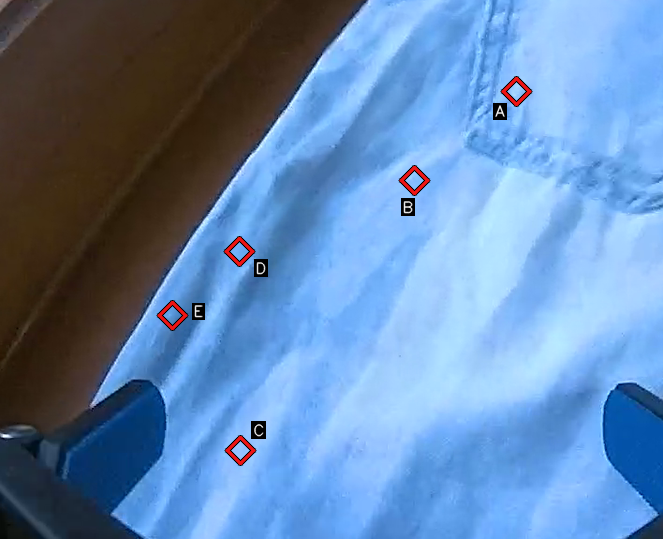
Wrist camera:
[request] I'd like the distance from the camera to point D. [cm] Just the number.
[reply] 21.7
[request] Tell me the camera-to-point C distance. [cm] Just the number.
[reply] 18.2
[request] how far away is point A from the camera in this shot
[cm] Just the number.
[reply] 22.0
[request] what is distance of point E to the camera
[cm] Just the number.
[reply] 20.8
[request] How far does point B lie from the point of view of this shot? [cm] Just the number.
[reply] 21.5
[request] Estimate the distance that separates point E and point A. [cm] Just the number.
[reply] 13.0
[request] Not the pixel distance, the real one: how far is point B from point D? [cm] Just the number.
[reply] 5.8
